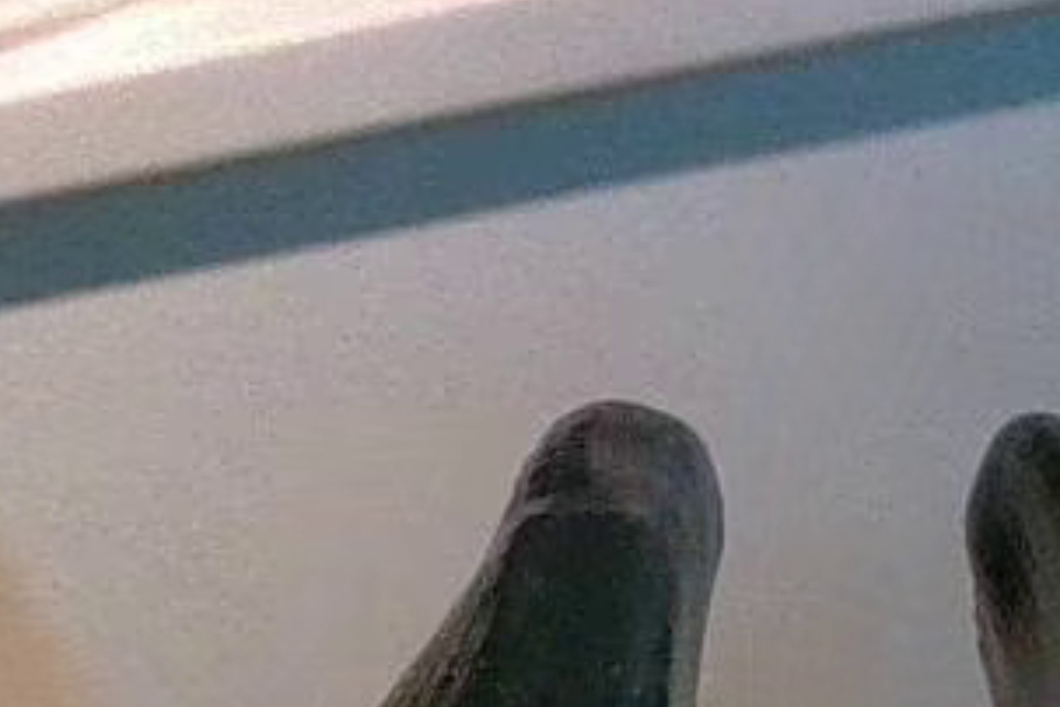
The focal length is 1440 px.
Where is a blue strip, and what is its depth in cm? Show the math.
Pixel: (271, 204)
Edges: (623, 92), (639, 178)
Apparent size = sqrt((639 - 623)^2 + (178 - 92)^2) = 87 px
True size: about 2.8 cm
Depth = focal length * true size / apparent size = 1440 * 2.8 / 87 = 46.3 cm
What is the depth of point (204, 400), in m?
0.495
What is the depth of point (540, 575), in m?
0.073
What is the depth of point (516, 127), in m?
0.446
